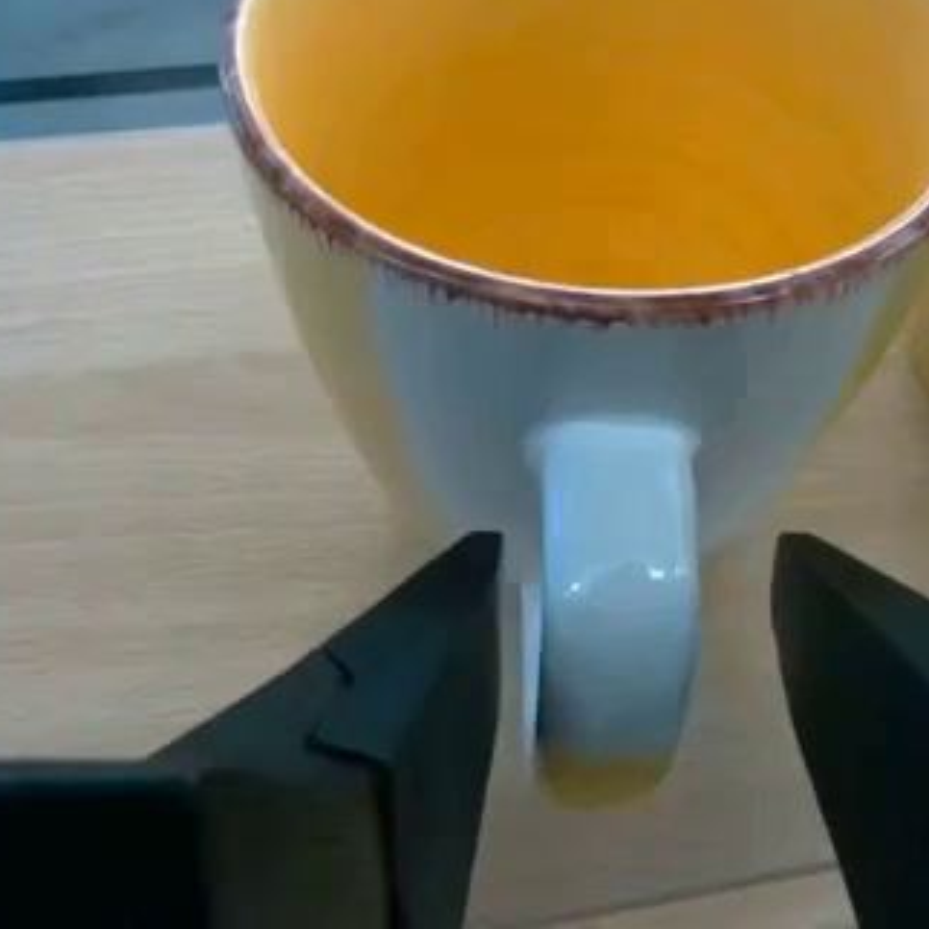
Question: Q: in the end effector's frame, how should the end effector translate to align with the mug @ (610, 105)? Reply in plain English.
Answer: Shift 0.4 centimeters left and 5.1 centimeters up.

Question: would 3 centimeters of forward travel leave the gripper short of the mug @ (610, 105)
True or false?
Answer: true

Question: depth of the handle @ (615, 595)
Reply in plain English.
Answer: It's 8.1 centimeters away.

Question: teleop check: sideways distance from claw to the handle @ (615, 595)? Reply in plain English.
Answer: For the handle @ (615, 595): 0.6 centimeters left.

